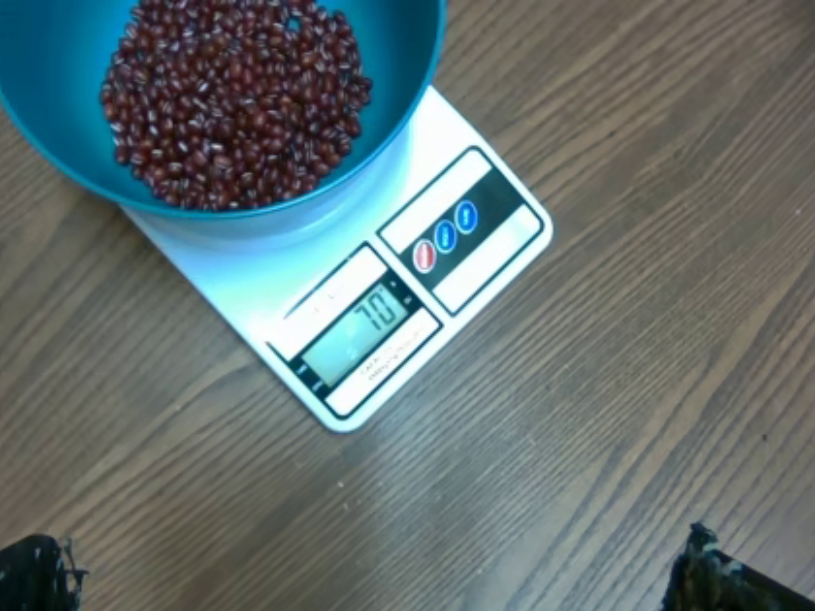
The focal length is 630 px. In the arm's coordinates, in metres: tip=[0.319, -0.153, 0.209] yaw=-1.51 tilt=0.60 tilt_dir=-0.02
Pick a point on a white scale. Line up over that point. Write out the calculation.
White scale: pixel (346, 291)
Going straight down, the gripper lands at: (349, 481)
Offset right in the picture ≈ -0.004 m
Offset up in the picture ≈ 0.089 m
Picture right, in the arm's axes = (cos(yaw), sin(yaw)) = (cos(-1.51), sin(-1.51)) = (0.061, -0.998)
Picture up, in the arm's axes = (-sin(yaw), cos(yaw)) = (0.998, 0.061)
Move = offset right × picture right + offset up × picture up = -0.004 × (0.061, -0.998) + 0.089 × (0.998, 0.061) = (0.089, 0.009) m
Target = tip + move = (0.319, -0.153) + (0.089, 0.009) = (0.408, -0.144) m
Length of the move = √(0.089² + 0.009²) = 0.089 m
Lined up to begin with (within 0.02 m)? 0.089 ≥ 0.02, so no
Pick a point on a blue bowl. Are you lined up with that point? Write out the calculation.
Blue bowl: pixel (49, 39)
Going straight down, the gripper lands at: (349, 481)
Offset right in the picture ≈ -0.124 m
Offset up in the picture ≈ 0.177 m
Picture right, in the arm's axes = (cos(yaw), sin(yaw)) = (cos(-1.51), sin(-1.51)) = (0.061, -0.998)
Picture up, in the arm's axes = (-sin(yaw), cos(yaw)) = (0.998, 0.061)
Move = offset right × picture right + offset up × picture up = -0.124 × (0.061, -0.998) + 0.177 × (0.998, 0.061) = (0.169, 0.135) m
Target = tip + move = (0.319, -0.153) + (0.169, 0.135) = (0.488, -0.018) m
Length of the move = √(0.169² + 0.135²) = 0.216 m
Lined up (within 0.02 m)? 0.216 ≥ 0.02, so no
